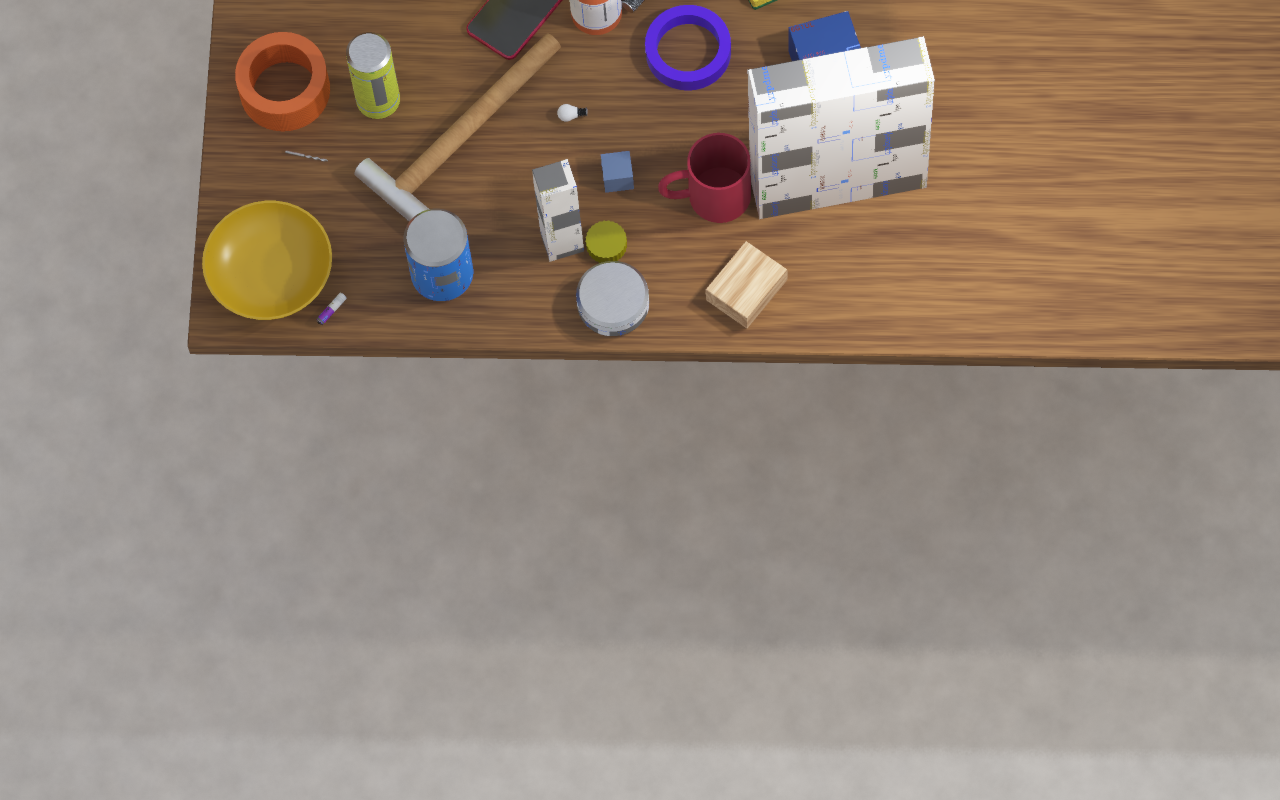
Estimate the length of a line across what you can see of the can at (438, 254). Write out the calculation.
Physical span ≈ 7.2 cm
Edge pixels: (407, 260), (469, 249)
Apparent span = √((469 - 407)² + (260 - 249)²) = 63 px
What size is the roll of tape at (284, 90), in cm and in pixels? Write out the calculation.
Physical span ≈ 11.9 cm
Edge pixels: (271, 34), (294, 129)
Apparent span = √((294 - 271)² + (129 - 34)²) = 98 px
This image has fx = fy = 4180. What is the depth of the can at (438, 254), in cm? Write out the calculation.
Distance = focal length × physical span / apparent span = 4180 × 7.2 / 63 = 477.7 cm
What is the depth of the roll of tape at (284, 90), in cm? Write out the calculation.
Distance = focal length × physical span / apparent span = 4180 × 11.9 / 98 = 507.6 cm
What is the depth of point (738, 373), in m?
5.664
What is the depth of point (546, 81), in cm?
503.6
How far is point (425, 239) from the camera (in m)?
4.843
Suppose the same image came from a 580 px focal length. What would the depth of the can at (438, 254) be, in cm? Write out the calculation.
Distance = focal length × physical span / apparent span = 580 × 7.2 / 63 = 66.3 cm
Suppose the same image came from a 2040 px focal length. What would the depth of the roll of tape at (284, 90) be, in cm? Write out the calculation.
Distance = focal length × physical span / apparent span = 2040 × 11.9 / 98 = 247.7 cm
